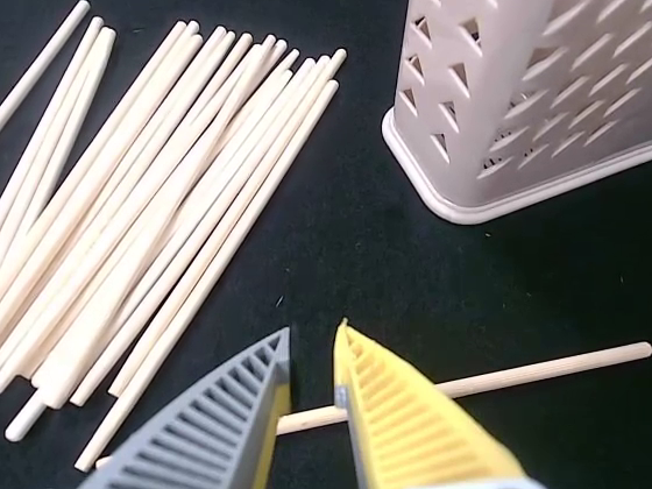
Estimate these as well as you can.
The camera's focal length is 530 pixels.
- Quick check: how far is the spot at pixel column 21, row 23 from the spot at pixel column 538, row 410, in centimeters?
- around 30.8 centimeters
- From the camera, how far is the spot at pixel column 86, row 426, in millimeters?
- around 177 millimeters
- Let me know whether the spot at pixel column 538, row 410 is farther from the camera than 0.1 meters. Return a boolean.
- true
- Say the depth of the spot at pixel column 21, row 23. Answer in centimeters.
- around 28.1 centimeters
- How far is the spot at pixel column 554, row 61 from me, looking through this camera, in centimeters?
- around 15.6 centimeters
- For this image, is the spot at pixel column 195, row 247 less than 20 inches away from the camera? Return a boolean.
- true
